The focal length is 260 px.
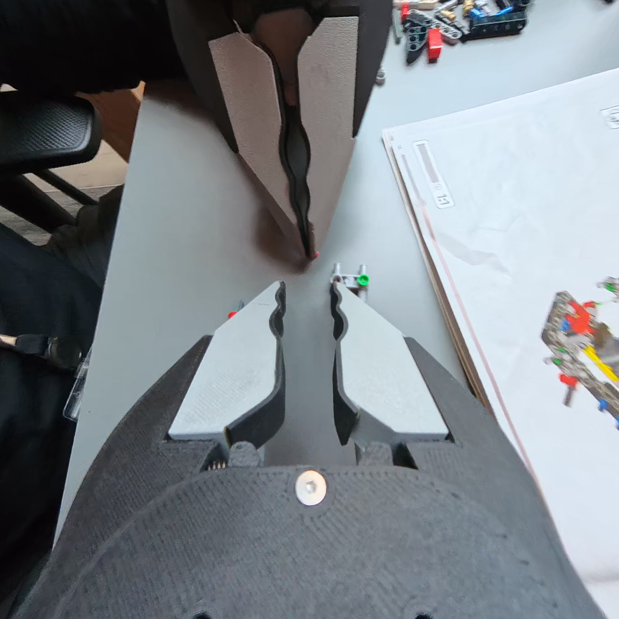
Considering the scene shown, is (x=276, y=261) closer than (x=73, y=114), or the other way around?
(x=276, y=261)

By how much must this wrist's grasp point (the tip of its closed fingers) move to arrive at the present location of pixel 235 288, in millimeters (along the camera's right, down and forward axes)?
(-49, 0, 21)

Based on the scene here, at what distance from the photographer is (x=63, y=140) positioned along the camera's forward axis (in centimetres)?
24.5

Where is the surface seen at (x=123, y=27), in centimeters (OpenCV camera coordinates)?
(-14.1, -21.4, 19.8)

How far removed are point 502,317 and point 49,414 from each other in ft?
1.09

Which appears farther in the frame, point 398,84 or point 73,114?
point 73,114

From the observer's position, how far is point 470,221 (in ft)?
0.53

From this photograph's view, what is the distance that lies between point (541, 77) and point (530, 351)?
7.73 inches

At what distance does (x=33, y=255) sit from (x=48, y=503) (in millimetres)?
224

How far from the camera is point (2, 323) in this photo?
0.20m

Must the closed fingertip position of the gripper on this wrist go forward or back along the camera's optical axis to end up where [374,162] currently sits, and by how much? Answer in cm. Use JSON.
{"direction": "forward", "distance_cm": 3.0}

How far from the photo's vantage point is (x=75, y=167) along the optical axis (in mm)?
1138

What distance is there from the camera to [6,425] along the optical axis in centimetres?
18.8

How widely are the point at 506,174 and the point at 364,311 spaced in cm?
14.7

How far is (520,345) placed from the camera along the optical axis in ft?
0.45

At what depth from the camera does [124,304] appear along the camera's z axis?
18.0 cm

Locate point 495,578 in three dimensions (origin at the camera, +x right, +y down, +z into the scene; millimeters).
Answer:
(28, 41, 40)

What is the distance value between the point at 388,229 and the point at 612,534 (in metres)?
0.18

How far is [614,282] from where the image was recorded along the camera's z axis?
0.14 meters

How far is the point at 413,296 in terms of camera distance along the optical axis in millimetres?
159

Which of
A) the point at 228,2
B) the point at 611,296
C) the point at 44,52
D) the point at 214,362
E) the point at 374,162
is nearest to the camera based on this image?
the point at 214,362

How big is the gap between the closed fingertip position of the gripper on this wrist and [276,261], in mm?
36

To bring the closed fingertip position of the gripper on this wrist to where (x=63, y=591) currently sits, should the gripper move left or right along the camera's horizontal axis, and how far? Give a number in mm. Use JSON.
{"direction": "left", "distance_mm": 38}

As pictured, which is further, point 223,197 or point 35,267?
point 35,267

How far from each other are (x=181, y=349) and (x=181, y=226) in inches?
3.54

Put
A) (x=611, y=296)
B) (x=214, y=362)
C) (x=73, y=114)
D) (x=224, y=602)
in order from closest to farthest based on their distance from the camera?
(x=224, y=602), (x=214, y=362), (x=611, y=296), (x=73, y=114)

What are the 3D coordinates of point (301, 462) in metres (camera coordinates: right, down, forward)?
(-0.004, 0.085, 0.144)
